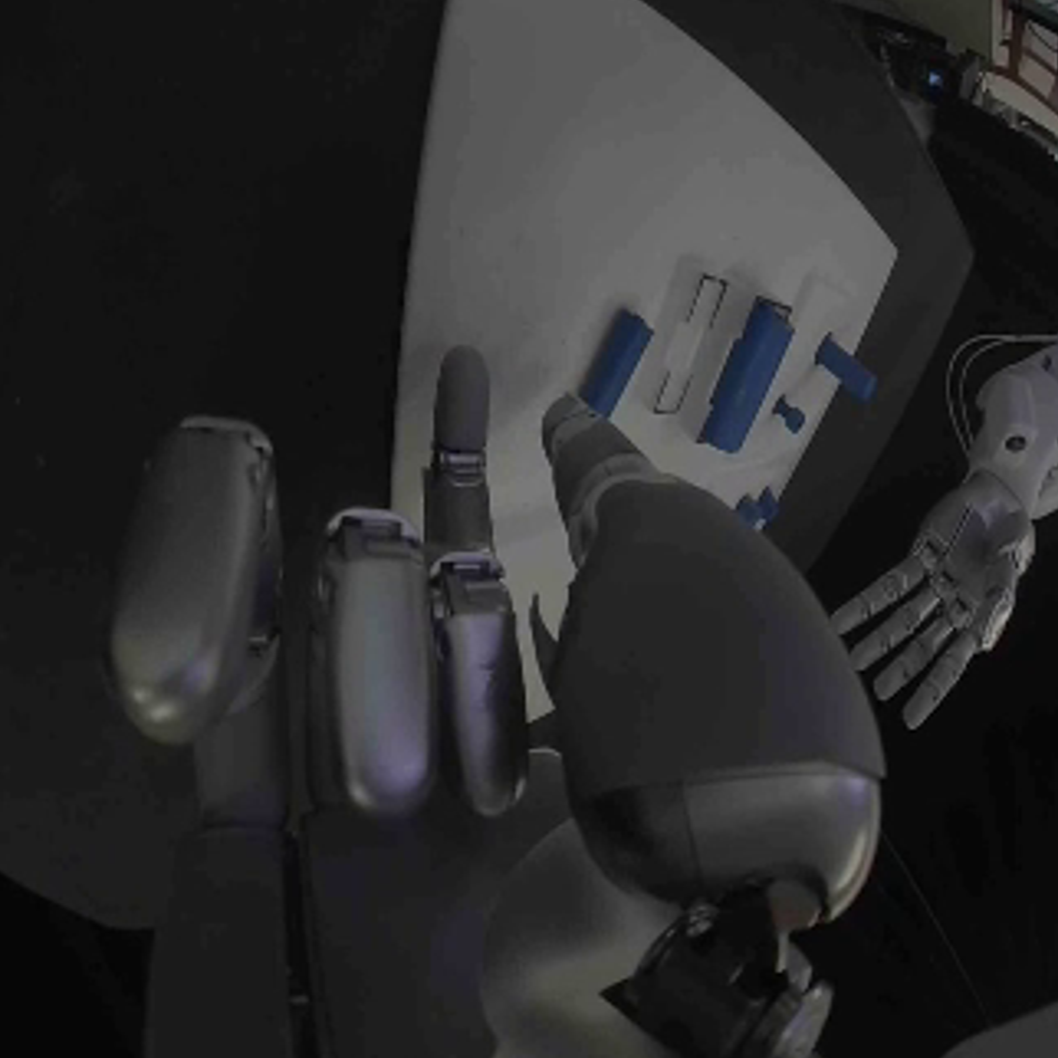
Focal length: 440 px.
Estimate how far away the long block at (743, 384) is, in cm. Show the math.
Physical size ~ 6.5 cm
Endpoints: (715, 444), (779, 307)
Apparent size = sqrt((779 - 715)**2 + (444 - 307)**2) = 151 px
Depth = focal length * physical size / apparent size = 440 * 6.5 / 151 = 18.9 cm
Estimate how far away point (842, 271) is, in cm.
25.1
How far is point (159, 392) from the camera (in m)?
0.100
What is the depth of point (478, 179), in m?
0.118
